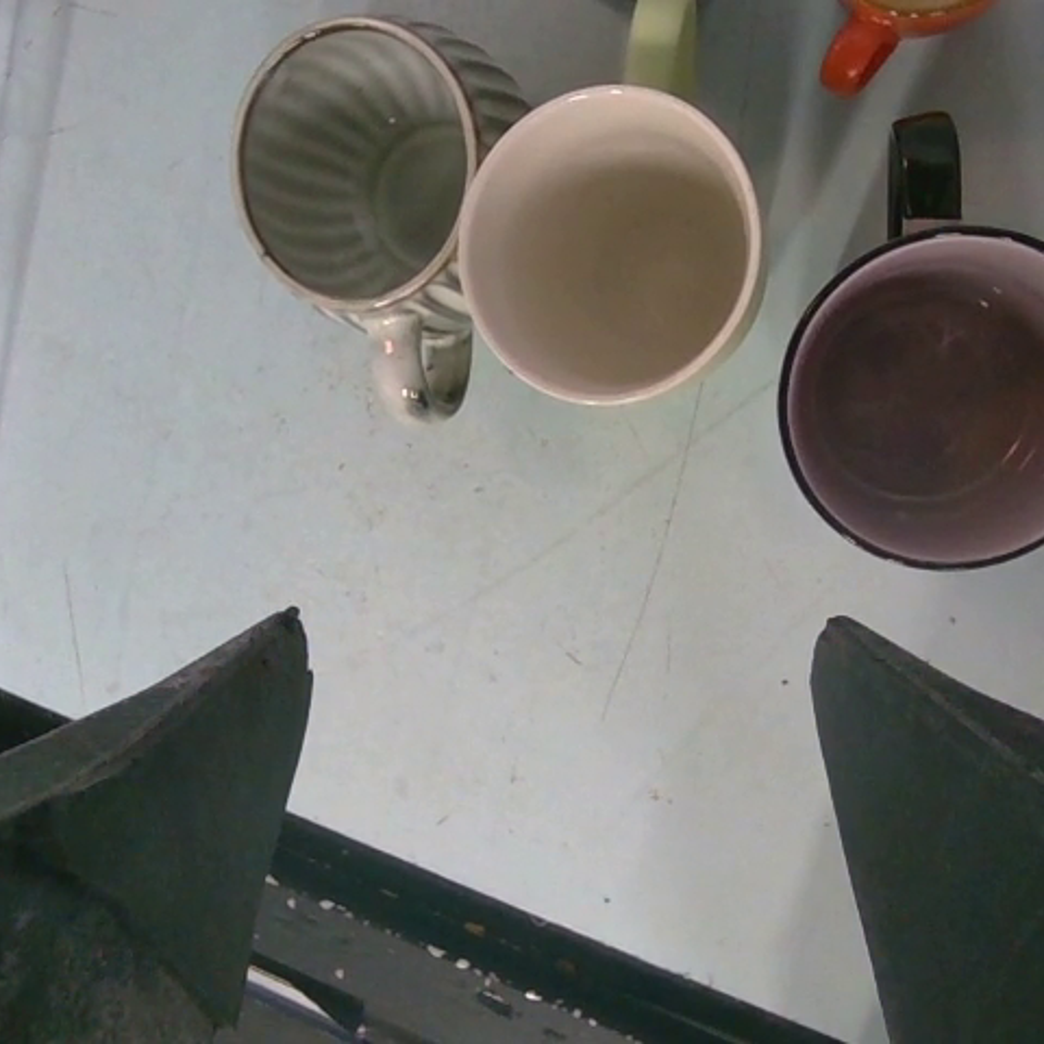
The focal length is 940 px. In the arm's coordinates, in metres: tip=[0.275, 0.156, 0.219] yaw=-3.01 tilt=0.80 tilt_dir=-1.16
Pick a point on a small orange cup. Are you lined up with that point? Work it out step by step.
Small orange cup: at (847, 75)
Going straight down, the gripper lands at: (714, 496)
Error right in the picture ≈ 0.042 m
Error up in the picture ≈ 0.131 m
Picture right, in the arm's axes = (cos(yaw), sin(yaw)) = (cos(-3.01), sin(-3.01)) = (-0.991, -0.131)
Picture up, in the arm's axes = (-sin(yaw), cos(yaw)) = (0.131, -0.991)
Move = error right × picture right + error up × picture up = 0.042 × (-0.991, -0.131) + 0.131 × (0.131, -0.991) = (-0.024, -0.135) m
New position = tip + move = (0.275, 0.156) + (-0.024, -0.135) = (0.251, 0.021) m
Distance to move = √((-0.024)² + (-0.135)²) = 0.137 m
Lined up (within 0.02 m)? 0.137 ≥ 0.02, so no
